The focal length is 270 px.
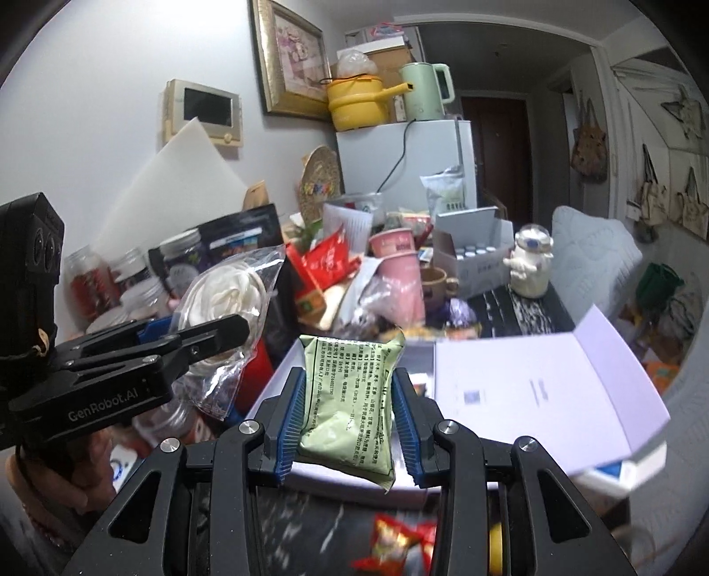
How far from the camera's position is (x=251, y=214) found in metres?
0.393

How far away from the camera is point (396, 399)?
0.102 metres

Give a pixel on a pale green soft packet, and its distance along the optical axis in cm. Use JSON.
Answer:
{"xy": [350, 408], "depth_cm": 10.9}

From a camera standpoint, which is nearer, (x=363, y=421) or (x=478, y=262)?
(x=363, y=421)

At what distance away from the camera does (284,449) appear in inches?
2.78

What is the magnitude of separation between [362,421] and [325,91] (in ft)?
3.889

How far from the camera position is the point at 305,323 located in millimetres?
467

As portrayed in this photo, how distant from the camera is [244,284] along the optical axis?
162mm

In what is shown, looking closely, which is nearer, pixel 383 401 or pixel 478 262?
pixel 383 401

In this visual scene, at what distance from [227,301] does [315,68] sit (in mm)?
1125

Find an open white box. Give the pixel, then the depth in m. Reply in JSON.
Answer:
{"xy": [532, 390], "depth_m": 0.250}

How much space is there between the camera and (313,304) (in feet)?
1.456

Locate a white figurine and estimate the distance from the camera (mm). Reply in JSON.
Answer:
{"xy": [532, 262], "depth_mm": 487}

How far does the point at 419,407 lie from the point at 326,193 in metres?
0.725

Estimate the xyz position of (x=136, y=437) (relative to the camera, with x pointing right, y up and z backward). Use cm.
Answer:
(-28.9, -18.4, -25.3)

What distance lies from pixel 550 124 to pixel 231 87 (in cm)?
336.4

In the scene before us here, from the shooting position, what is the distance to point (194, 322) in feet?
0.516

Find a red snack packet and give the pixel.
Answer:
[399, 541]

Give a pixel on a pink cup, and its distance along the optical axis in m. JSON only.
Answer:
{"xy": [399, 275], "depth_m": 0.463}

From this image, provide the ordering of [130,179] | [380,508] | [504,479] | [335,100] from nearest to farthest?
[504,479] < [380,508] < [130,179] < [335,100]

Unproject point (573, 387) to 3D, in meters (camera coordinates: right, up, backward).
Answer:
(0.264, -0.100, -0.229)

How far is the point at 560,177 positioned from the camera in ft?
6.966
